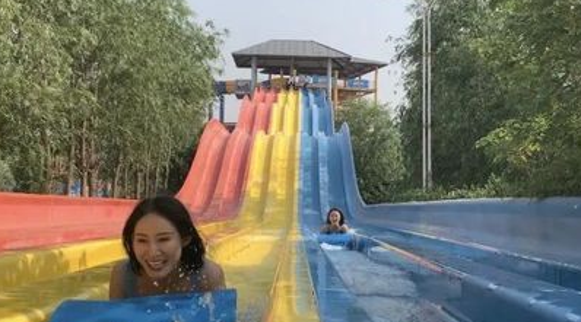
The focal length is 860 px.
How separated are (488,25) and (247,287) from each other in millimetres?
15797

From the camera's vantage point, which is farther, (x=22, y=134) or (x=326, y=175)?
(x=326, y=175)

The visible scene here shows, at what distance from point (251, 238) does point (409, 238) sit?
2543 millimetres

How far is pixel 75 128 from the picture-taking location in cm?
1856

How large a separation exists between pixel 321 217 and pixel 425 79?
3782 millimetres

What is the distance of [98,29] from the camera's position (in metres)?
15.8

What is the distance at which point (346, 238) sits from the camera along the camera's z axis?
11.9m

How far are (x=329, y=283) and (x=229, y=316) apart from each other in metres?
2.81

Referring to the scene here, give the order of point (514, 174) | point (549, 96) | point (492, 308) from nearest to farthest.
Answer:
point (492, 308), point (549, 96), point (514, 174)

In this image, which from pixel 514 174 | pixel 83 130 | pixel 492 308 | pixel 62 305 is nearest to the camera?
pixel 62 305

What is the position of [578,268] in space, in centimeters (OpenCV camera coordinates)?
(196, 73, 580)

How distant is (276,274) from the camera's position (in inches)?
221

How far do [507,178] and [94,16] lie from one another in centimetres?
758

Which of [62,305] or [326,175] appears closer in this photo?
[62,305]

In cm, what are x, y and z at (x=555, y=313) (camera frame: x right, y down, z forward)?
(121, 70, 392)

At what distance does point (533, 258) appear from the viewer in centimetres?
686

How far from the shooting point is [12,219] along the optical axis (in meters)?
8.07

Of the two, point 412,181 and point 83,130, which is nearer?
point 83,130

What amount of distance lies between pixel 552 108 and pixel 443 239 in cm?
432

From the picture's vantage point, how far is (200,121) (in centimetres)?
2794

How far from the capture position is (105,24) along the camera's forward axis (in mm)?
16031

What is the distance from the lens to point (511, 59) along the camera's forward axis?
20.7 feet

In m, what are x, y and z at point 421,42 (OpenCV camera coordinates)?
(3.48, -3.15, 22.72)
